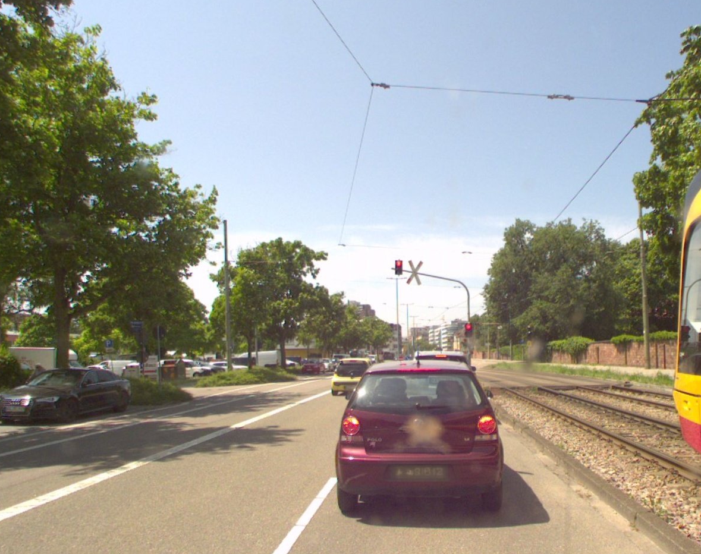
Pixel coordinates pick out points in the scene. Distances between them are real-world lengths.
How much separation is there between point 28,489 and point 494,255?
7124cm

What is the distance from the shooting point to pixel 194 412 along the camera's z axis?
17.4m

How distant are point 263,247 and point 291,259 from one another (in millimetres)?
2705

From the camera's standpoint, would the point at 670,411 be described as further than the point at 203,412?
No

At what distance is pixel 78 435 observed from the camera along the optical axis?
1291 centimetres

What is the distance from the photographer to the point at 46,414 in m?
15.8

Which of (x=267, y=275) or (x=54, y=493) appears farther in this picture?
(x=267, y=275)

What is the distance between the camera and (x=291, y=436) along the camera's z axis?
10854mm

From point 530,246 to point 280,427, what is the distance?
65.2 m

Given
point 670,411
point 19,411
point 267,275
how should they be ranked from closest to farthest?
point 670,411 → point 19,411 → point 267,275

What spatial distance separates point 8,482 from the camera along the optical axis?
25.0 ft

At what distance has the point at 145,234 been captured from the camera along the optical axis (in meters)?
26.7

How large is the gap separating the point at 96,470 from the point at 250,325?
113 feet

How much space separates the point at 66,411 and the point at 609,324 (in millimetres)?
63954

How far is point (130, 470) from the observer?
26.1ft

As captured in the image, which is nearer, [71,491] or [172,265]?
[71,491]

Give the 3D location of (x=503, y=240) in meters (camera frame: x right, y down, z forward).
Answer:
(20.35, -4.63, 74.54)

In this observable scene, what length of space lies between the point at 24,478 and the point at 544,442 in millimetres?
7403

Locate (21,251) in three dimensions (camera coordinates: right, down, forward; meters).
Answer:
(-10.19, -0.66, 19.71)

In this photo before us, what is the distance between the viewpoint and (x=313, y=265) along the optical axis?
5519 centimetres

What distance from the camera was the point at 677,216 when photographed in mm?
6096

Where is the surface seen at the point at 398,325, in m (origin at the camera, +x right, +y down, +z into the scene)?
(5.83, 5.54, 65.17)

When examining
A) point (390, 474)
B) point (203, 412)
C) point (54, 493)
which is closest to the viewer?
point (390, 474)
